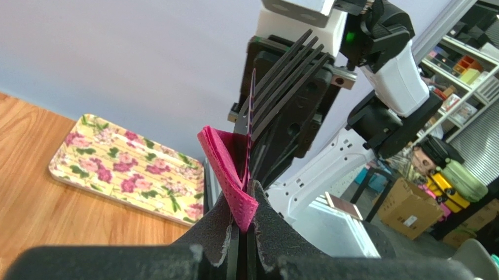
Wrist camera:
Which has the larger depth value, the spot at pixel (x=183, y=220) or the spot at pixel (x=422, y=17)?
The spot at pixel (x=422, y=17)
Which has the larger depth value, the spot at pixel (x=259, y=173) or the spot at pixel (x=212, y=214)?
The spot at pixel (x=259, y=173)
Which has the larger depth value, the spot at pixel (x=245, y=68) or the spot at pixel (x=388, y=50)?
The spot at pixel (x=388, y=50)
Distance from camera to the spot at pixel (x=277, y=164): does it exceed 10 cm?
Yes
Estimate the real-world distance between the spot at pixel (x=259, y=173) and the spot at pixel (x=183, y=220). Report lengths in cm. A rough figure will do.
43 cm
